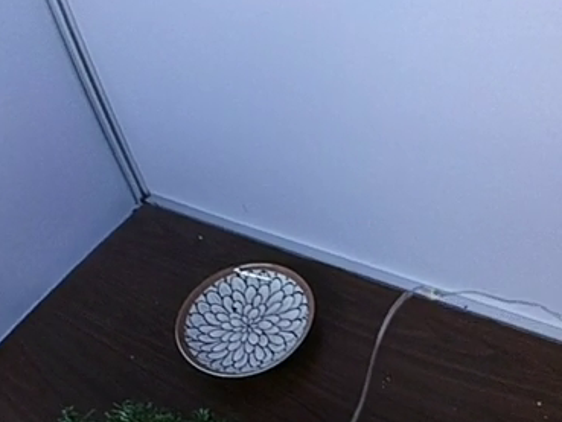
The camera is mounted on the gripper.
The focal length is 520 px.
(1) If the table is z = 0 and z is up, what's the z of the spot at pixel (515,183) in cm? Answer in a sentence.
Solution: Its height is 21.2 cm.
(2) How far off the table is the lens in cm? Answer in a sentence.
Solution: It's 59.0 cm up.
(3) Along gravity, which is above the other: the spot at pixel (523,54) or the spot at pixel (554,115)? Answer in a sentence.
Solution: The spot at pixel (523,54) is higher.
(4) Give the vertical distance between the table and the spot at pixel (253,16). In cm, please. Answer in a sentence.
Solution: It's 39.2 cm up.
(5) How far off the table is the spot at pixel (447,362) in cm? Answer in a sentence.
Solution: It's 0.0 cm up.
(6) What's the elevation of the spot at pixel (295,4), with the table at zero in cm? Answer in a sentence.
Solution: Its height is 40.8 cm.
